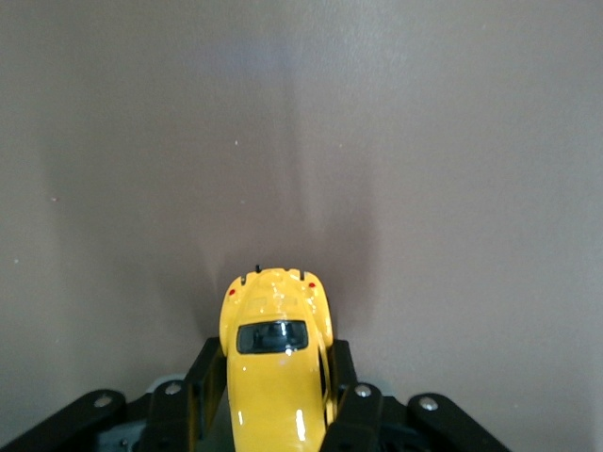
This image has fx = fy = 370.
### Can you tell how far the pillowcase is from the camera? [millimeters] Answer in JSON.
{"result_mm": null}

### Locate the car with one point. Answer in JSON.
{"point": [279, 363]}

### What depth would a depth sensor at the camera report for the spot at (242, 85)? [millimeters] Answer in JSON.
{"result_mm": 154}

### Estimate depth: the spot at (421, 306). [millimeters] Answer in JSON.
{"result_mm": 163}

